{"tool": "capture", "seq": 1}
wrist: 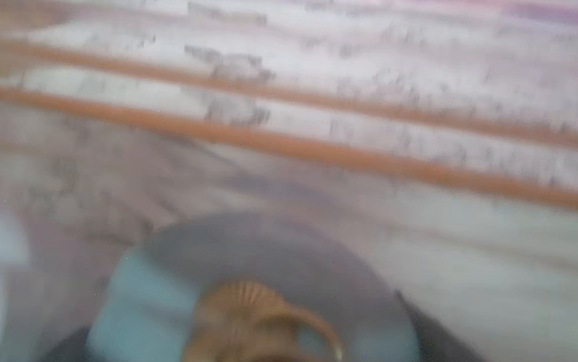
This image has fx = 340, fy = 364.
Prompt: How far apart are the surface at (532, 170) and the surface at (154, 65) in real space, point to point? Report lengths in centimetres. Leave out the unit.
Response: 24.0

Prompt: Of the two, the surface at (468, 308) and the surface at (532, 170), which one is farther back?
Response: surface at (532, 170)

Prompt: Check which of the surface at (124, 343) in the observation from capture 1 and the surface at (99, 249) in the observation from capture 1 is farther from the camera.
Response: surface at (99, 249) in the observation from capture 1

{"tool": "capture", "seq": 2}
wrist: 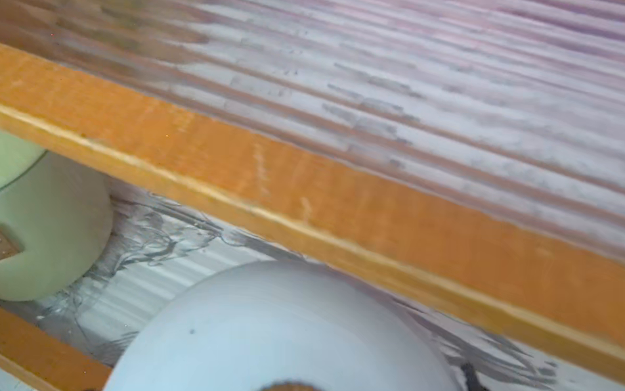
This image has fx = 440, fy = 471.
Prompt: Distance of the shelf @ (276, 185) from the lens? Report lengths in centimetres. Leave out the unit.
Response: 9.4

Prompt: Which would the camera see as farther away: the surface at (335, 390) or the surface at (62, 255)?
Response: surface at (62, 255)

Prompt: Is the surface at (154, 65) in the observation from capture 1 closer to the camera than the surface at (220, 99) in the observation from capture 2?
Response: no

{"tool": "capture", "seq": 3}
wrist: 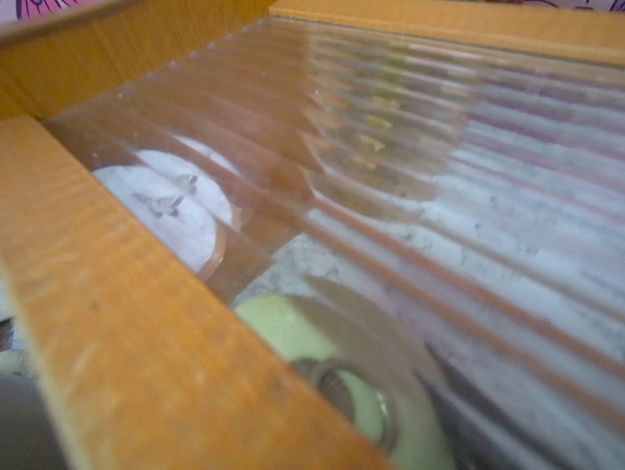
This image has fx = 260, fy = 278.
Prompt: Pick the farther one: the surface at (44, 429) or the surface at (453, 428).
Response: surface at (44, 429)

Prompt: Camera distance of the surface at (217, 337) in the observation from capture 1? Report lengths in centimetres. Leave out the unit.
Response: 7.1

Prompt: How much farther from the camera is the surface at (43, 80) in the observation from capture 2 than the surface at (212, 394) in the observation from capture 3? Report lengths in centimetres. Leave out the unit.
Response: 5.7

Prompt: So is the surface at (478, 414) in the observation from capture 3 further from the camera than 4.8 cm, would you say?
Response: yes

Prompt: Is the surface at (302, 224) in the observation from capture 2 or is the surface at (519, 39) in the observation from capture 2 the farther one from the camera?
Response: surface at (519, 39) in the observation from capture 2

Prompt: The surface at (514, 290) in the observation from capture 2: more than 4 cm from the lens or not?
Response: yes

